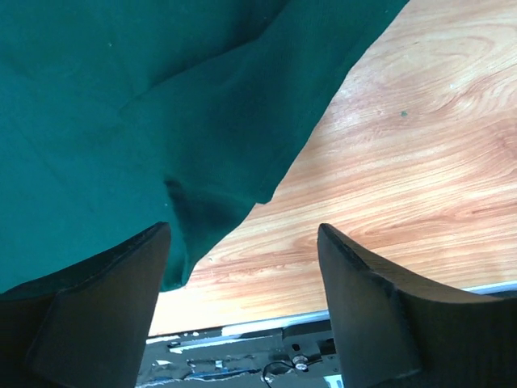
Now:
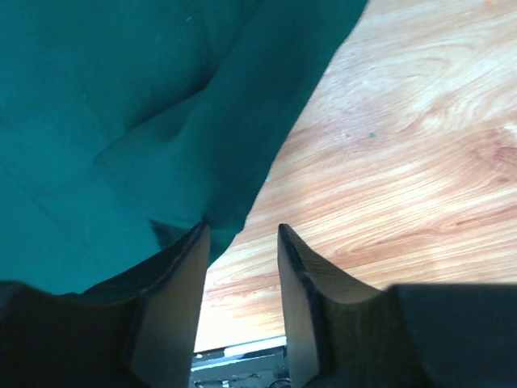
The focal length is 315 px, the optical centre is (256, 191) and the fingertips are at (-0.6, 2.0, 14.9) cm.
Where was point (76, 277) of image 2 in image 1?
[77, 245]
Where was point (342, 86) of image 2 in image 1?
[382, 58]
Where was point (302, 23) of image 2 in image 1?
out of view
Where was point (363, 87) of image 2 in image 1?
[403, 62]
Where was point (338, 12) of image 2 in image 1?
out of view
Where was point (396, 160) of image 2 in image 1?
[424, 142]
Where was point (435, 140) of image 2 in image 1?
[466, 124]
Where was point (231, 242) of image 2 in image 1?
[247, 216]
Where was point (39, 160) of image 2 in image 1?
[51, 112]
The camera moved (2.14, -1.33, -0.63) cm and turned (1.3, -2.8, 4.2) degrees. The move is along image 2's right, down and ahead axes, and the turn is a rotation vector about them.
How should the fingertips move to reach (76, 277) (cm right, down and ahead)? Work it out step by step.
Match in image 1: (77, 245)
Lens distortion: small
Corrected for the turn = (77, 245) rotated by (-1.3, 2.8, -4.2) degrees = (101, 263)
Shift in x = 101 - 76 = 25 px
Pixels from centre = 101 - 256 = -155 px
Depth = (focal length × move right - pixels from centre × move ahead) / shift = (315 × 2.14 - (-155) × (-0.63)) / 25 = (674.1 - 97.65) / 25 = 576.45 / 25 = 23.1 cm
Right of the camera ≈ -13.4 cm
Down from the camera ≈ 6.3 cm
From the fingertips = (right, down, depth) - fingertips = (-13.4, 6.3, 23.1) - (-0.6, 2.0, 14.9) = (-12.8, 4.3, 8.2) cm
Between the fingers? no
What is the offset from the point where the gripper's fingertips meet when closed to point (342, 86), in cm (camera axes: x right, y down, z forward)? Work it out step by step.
Match in image 1: (382, 58)
Lens distortion: small
Corrected for the turn = (382, 58) rotated by (-1.3, 2.8, -4.2) degrees = (389, 54)
Shift in x = 389 - 342 = 47 px
Pixels from centre = 389 - 256 = 133 px
Depth = (focal length × move right - pixels from centre × move ahead) / shift = (315 × 2.14 - 133 × (-0.63)) / 47 = (674.1 - (-83.79)) / 47 = 757.89 / 47 = 16.1 cm
Right of the camera = (x - centre x) × depth / focal length = (342 - 256) × 16.1 / 315 = 4.4 cm
Down from the camera = (y - centre y) × depth / focal length = (86 - 191) × 16.1 / 315 = -5.4 cm
From the fingertips = (right, down, depth) - fingertips = (4.4, -5.4, 16.1) - (-0.6, 2.0, 14.9) = (5.0, -7.4, 1.2) cm
Between the fingers? no
